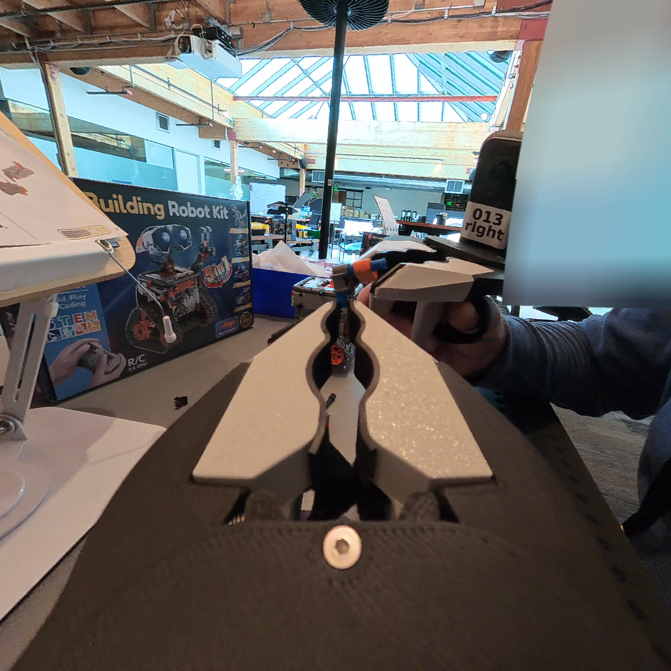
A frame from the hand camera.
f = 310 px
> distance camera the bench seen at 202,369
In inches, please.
17.0 inches.
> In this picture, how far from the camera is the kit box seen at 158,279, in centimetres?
40.7 centimetres.
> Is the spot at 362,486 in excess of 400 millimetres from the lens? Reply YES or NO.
NO.
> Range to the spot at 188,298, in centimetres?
45.3 centimetres.
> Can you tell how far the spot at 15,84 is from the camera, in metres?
5.014 metres.
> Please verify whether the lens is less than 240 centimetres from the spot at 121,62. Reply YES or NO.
NO.
